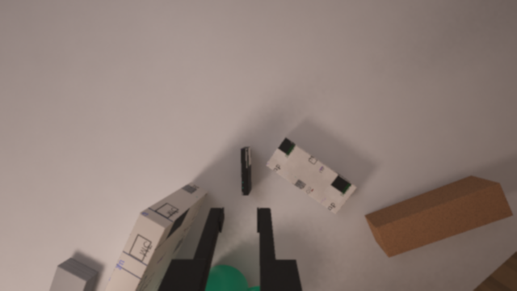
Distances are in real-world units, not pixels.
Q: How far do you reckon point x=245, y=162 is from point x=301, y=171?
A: around 73 mm
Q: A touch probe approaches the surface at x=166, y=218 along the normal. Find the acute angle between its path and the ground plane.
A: around 0 degrees
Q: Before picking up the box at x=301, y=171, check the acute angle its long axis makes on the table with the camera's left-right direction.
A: around 34 degrees
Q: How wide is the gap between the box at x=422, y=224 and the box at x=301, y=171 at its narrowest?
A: around 41 mm
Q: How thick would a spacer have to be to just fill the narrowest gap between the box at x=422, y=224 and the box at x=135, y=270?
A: around 221 mm
